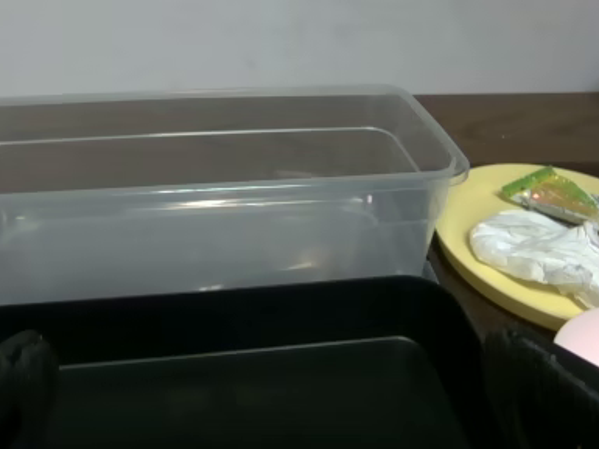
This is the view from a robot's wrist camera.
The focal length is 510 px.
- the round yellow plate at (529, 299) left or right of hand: right
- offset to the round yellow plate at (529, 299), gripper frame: 17.2 cm to the right, 14.2 cm down, 18.7 cm forward
